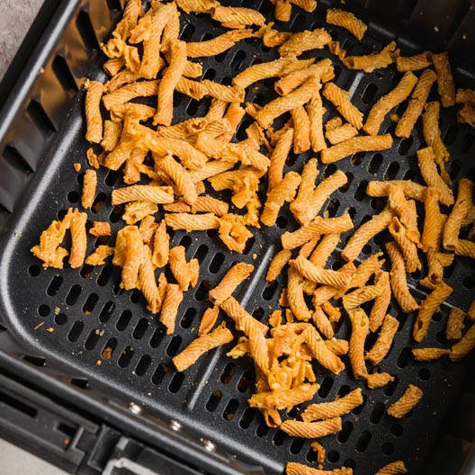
what depth is the golden brown pasta at x=170, y=83 at
(A) 520 millimeters
(B) 327 millimeters
A
Please report the distance between the lens and the penne pasta piece at x=356, y=147.
(A) 2382 millimeters
(B) 1120 millimeters
(C) 248 millimeters
(D) 527 millimeters
D
Before I do anything, I need to know how wide the penne pasta piece at x=356, y=147 is. Give it in mm. Roughly is fine.
7 millimeters
Looking at the golden brown pasta at x=170, y=83, how wide is it in mm? Roughly is fine.
7 millimeters
Measure the penne pasta piece at x=356, y=147 to the basket slot hole at x=8, y=399, straight line.
(A) 195 millimeters
(B) 101 millimeters
A
